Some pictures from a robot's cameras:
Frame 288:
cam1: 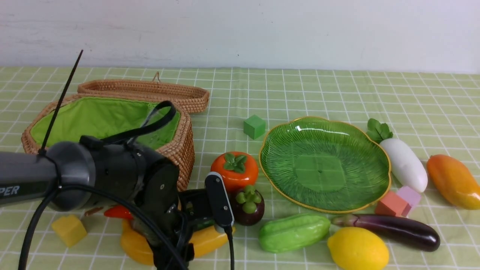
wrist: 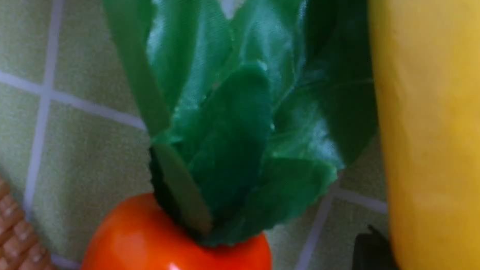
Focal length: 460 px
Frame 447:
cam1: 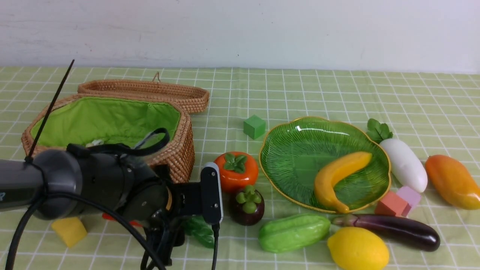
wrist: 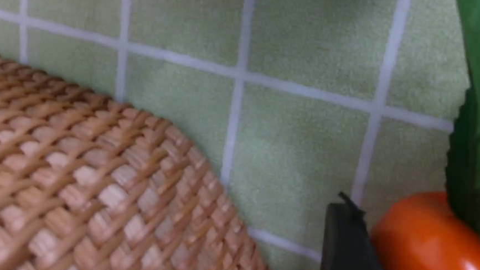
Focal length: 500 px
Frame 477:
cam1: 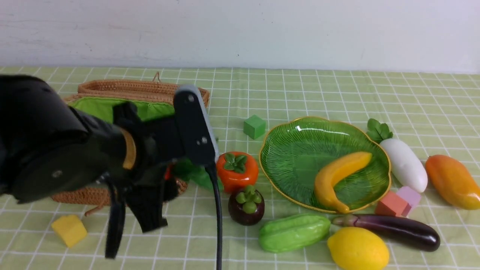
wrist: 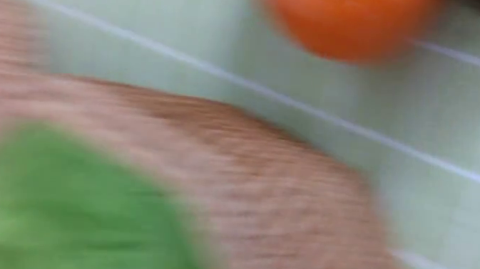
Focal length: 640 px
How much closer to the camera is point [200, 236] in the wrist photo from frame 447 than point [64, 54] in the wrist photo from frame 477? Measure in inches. 11.5 inches.
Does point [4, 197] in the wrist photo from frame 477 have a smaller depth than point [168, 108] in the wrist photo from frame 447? Nope.
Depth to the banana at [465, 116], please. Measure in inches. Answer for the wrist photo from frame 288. 2.7 inches.
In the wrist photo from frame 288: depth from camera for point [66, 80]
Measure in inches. 4.9 inches.
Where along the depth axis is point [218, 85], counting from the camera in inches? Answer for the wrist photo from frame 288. 3.2 inches.
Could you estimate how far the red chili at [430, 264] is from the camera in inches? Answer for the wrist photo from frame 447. 3.4 inches.
